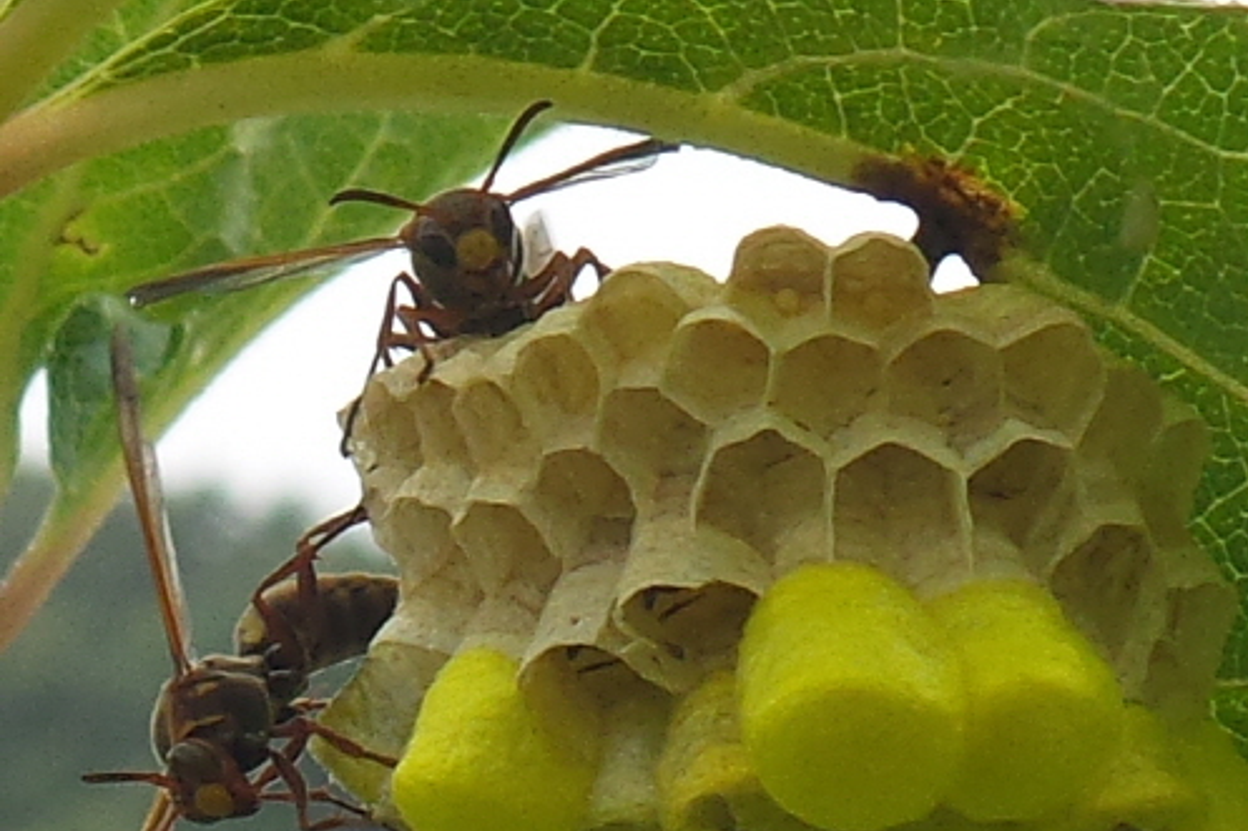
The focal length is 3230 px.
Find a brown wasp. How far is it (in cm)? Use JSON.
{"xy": [239, 689], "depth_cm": 11.2}
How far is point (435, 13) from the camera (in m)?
0.09
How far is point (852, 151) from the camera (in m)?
0.09
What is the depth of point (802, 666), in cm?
7.4
